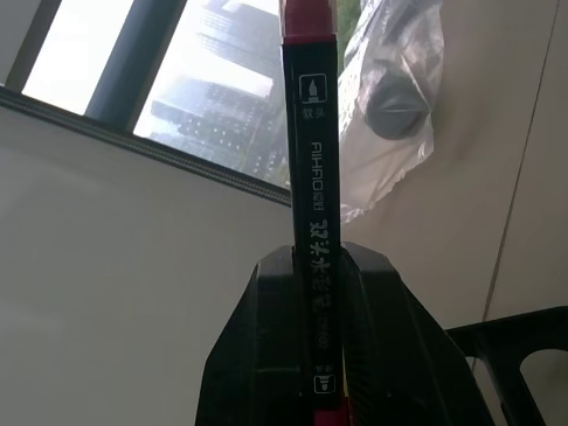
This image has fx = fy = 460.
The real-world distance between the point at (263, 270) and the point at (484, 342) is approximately 82 mm.
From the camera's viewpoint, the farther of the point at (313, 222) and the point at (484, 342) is the point at (484, 342).
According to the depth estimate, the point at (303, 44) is 80 mm from the camera.
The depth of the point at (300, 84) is 81 mm.
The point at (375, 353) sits 64 mm from the camera.
